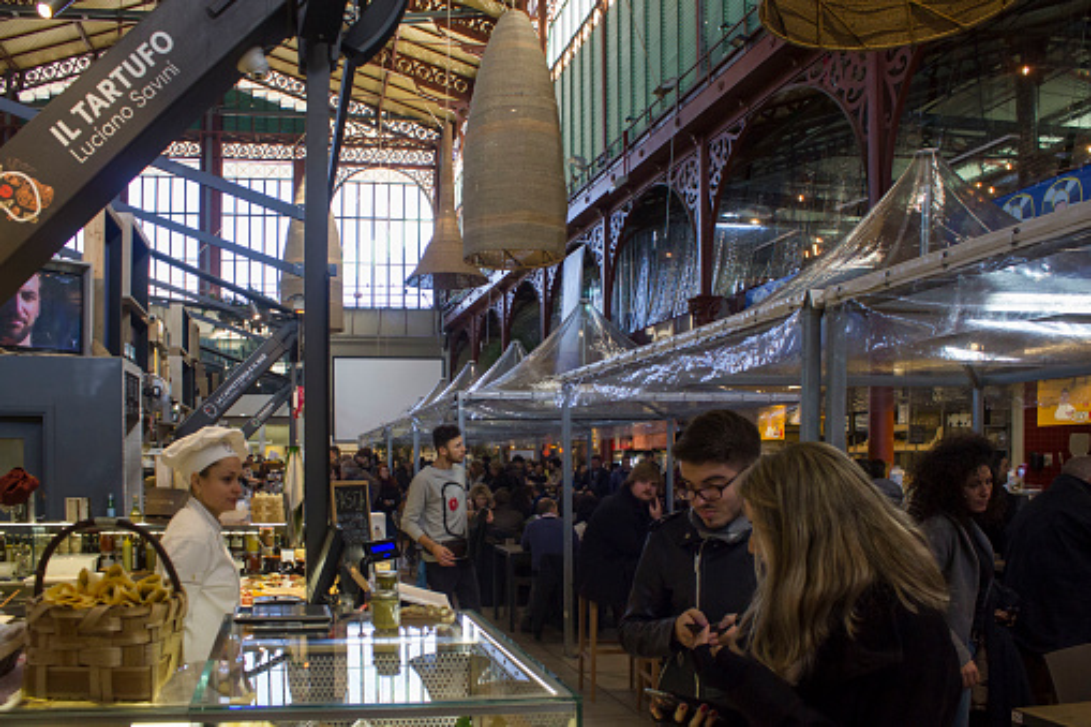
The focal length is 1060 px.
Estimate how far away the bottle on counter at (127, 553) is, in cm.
494.5
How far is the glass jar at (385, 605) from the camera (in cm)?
246.3
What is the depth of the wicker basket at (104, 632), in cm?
182.3
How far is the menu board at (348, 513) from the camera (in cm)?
354.9
